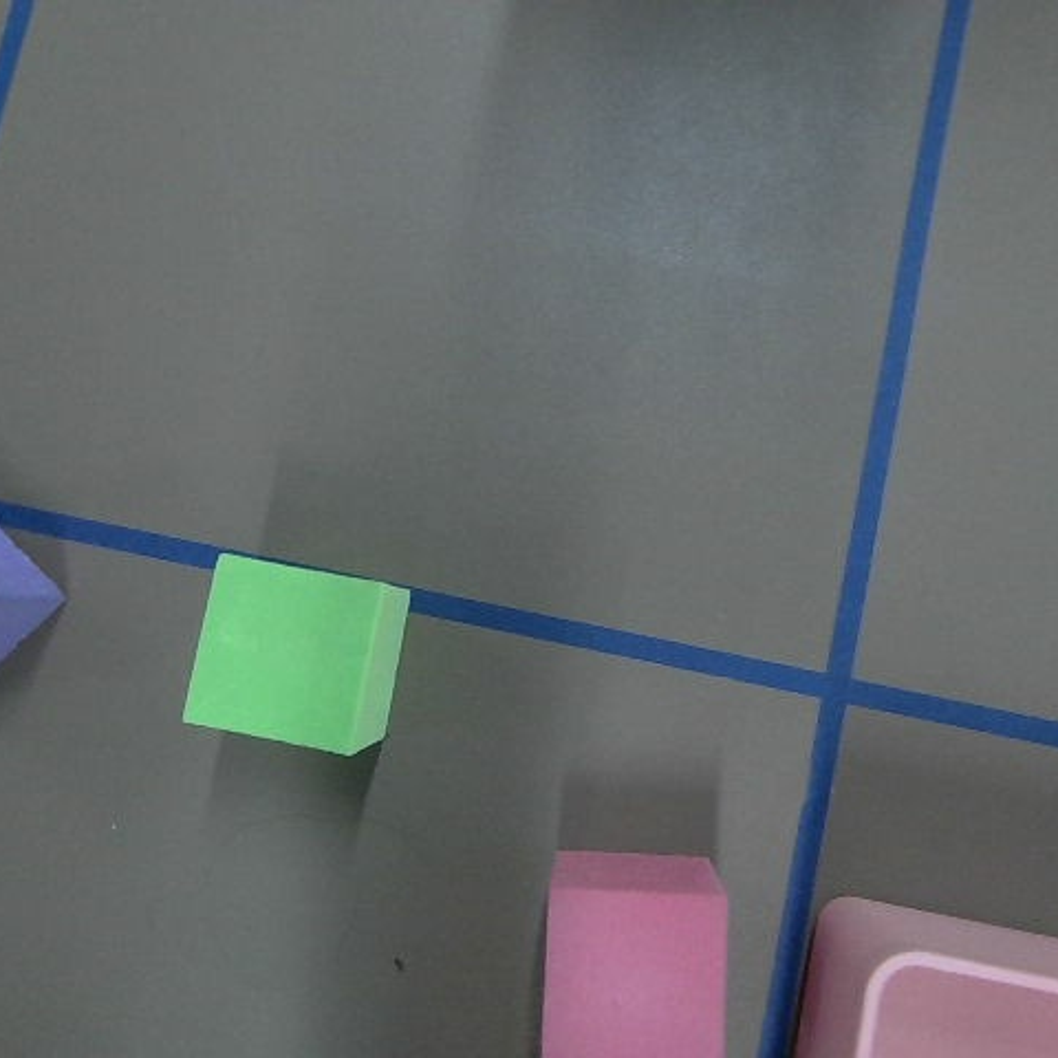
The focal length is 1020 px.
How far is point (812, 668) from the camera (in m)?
0.40
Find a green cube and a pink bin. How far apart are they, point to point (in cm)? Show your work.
Green cube: pixel (298, 644), depth ≈ 35.3 cm
Pink bin: pixel (1019, 1003), depth ≈ 38.8 cm
Offset in the image plane ≈ 30.2 cm
Depth offset = 38.8 − 35.3 = 3.5 cm
Total distance = √(offset in the image plane² + depth offset²) = √(30.2² + 3.5²) = 30.4 cm
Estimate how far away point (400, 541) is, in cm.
41.6
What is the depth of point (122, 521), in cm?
42.2
